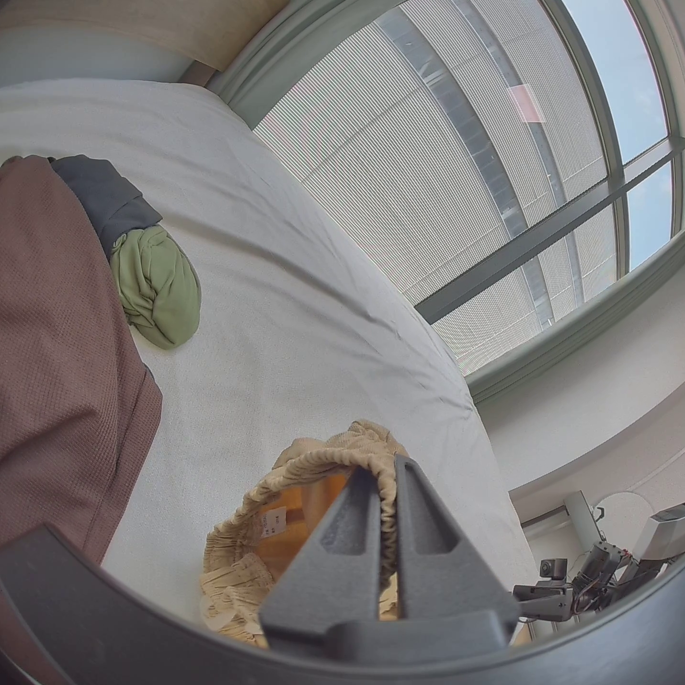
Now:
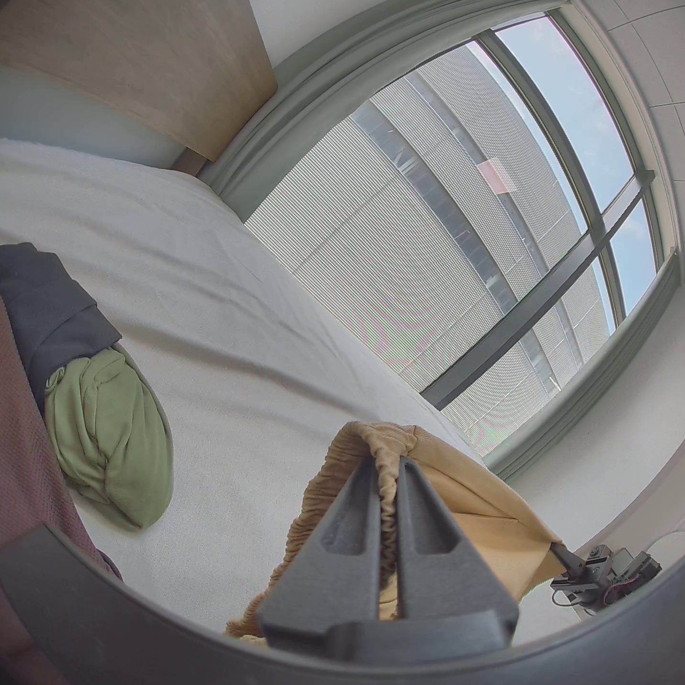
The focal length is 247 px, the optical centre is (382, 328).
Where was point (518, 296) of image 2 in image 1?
[530, 227]
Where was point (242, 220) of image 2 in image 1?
[251, 127]
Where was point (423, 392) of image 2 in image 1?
[417, 305]
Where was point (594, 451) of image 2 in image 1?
[572, 393]
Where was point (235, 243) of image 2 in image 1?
[245, 150]
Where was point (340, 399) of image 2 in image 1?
[334, 289]
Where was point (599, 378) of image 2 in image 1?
[592, 325]
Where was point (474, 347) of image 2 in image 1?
[474, 269]
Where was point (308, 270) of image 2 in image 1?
[317, 176]
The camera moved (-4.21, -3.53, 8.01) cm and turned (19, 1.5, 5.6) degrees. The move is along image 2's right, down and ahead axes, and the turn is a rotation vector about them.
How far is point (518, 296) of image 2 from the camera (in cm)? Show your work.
Match in image 1: (530, 227)
Lens distortion: too large to triangulate
Estimated depth ≈ 137.7 cm
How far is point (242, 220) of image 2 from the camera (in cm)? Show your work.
Match in image 1: (251, 127)
Lens distortion: too large to triangulate
Estimated depth ≈ 86.3 cm
